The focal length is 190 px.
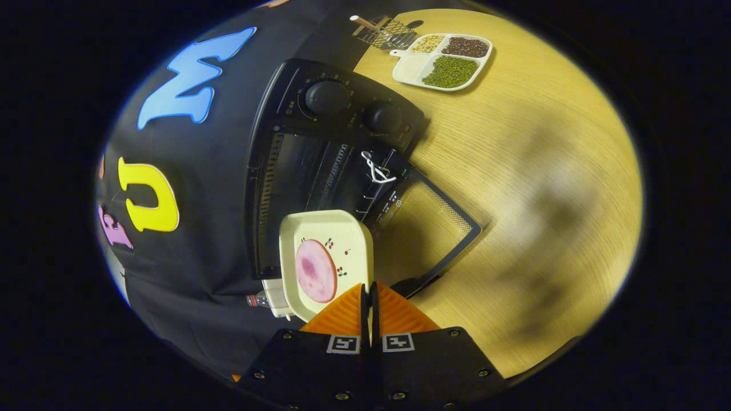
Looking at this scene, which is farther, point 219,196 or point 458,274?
point 219,196

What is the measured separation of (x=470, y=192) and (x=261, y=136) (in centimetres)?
24.9

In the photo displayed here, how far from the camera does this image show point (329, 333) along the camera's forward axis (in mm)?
73

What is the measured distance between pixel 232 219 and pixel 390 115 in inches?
33.67

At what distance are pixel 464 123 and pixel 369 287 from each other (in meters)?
0.260

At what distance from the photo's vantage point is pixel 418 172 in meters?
0.223

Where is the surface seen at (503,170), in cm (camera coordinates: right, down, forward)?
(16.4, -5.3, 16.9)

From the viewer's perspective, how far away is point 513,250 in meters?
0.156

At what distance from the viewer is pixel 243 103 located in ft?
1.494

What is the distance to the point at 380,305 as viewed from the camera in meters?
0.105

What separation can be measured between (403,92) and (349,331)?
403 millimetres

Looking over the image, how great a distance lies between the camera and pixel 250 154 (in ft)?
0.486

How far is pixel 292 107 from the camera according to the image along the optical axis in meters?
0.135

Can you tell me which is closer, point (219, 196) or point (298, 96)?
point (298, 96)

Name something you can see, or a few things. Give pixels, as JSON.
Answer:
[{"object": "pale wooden table", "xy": [531, 172]}]

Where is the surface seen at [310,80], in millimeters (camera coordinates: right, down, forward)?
(-51, -135, 122)

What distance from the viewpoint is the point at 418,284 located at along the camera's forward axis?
231 mm

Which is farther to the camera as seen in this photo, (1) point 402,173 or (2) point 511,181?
(1) point 402,173
